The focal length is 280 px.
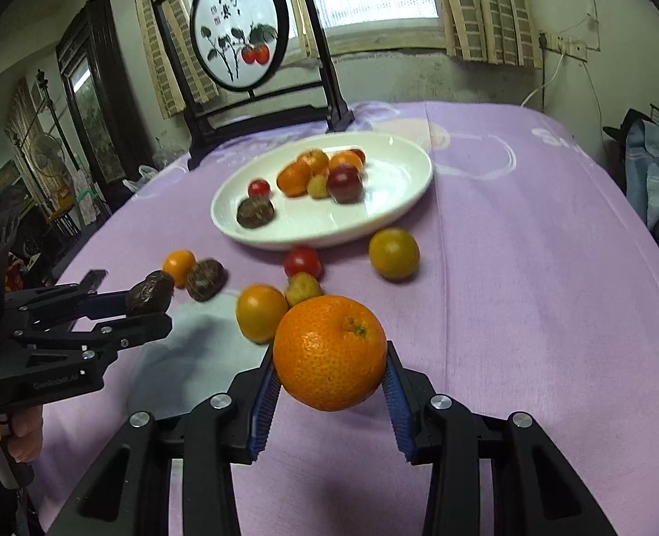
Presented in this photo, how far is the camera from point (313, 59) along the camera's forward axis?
907 millimetres

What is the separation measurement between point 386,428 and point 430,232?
0.171 m

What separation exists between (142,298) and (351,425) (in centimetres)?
15.4

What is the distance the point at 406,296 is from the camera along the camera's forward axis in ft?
0.660

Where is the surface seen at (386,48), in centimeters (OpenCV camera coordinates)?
(21.1, -82.9, 80.6)

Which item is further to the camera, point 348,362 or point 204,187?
point 204,187

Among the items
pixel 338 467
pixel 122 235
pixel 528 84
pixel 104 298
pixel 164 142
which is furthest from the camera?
pixel 164 142

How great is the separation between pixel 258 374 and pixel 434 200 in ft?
0.808

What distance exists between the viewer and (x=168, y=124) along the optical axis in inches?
50.39

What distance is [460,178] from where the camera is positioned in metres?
0.286

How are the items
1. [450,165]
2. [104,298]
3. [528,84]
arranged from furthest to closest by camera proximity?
[528,84] > [450,165] > [104,298]

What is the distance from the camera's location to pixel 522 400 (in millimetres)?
122

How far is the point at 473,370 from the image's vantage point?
0.147m

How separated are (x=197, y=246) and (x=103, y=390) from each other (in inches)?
7.84

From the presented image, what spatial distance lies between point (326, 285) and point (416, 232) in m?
0.095

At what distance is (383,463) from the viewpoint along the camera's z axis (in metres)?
0.123

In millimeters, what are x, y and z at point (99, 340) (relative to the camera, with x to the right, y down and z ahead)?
(-121, 37, 108)

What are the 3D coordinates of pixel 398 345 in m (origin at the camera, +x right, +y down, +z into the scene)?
(0.045, 0.050, 0.175)

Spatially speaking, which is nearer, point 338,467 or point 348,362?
point 348,362

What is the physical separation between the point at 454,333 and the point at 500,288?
0.054m

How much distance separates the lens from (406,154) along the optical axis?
1.054ft

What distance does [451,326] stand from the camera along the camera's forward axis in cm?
17.3

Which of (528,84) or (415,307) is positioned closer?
(415,307)
